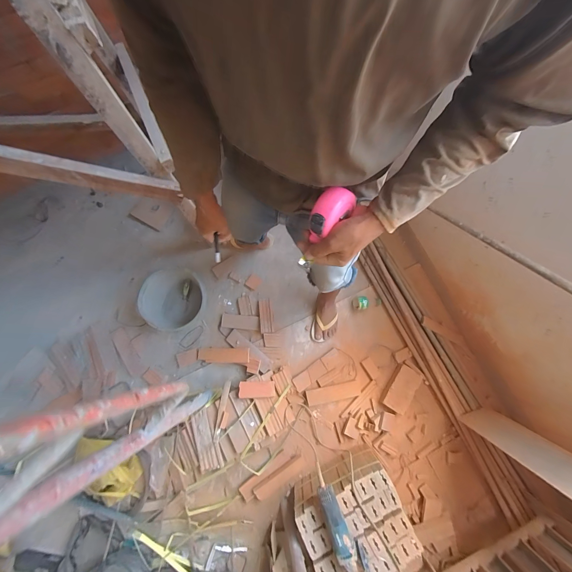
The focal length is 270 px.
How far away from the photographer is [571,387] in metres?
0.89

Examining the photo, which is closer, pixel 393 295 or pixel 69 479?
pixel 69 479

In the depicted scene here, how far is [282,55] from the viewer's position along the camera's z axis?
211mm

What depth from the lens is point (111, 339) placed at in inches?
48.06

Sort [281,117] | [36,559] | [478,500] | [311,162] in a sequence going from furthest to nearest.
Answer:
[478,500] → [36,559] → [311,162] → [281,117]

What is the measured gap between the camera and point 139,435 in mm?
600

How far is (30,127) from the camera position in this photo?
1.04 metres

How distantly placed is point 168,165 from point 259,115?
25.53 inches

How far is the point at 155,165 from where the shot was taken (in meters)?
0.82

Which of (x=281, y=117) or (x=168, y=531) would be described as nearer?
(x=281, y=117)

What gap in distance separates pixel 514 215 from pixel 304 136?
31.47 inches

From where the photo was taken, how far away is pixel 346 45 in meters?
0.19

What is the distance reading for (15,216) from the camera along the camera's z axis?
1.30 meters

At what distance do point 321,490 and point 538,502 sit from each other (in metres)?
0.89

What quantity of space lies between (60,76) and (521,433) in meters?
2.18

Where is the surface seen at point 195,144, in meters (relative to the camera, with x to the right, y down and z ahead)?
(-0.156, -0.245, 0.471)

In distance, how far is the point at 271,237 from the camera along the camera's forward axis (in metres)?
1.33

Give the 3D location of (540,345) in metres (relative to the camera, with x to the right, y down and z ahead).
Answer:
(0.866, 0.203, 0.928)

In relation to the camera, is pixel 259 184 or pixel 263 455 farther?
pixel 263 455

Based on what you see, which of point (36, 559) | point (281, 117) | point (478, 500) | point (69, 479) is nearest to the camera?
point (281, 117)

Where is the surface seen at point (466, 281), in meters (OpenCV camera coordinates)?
(0.735, -0.017, 1.109)

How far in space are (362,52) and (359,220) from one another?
0.22 m

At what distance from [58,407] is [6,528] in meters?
1.00
